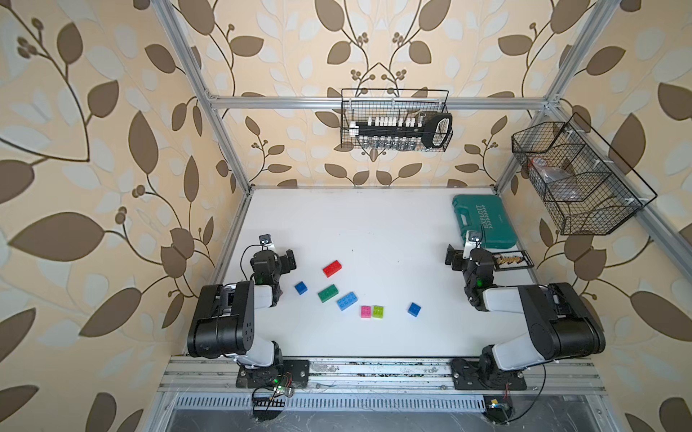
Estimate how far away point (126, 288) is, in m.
0.633
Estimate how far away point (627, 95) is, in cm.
67.6
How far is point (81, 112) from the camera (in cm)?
53.2
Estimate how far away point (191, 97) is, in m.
0.882
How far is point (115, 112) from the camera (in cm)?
60.2
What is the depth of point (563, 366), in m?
0.780
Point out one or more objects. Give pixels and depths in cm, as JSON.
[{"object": "aluminium frame post", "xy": [600, 15], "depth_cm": 72.3}, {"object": "black socket set holder", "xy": [431, 130], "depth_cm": 84.9}, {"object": "aluminium base rail", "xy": [332, 377], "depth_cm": 76.2}, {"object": "plastic bag in basket", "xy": [561, 184], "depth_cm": 71.3}, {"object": "horizontal aluminium frame bar", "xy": [209, 103], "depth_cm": 93.4}]
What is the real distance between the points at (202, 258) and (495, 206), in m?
1.147
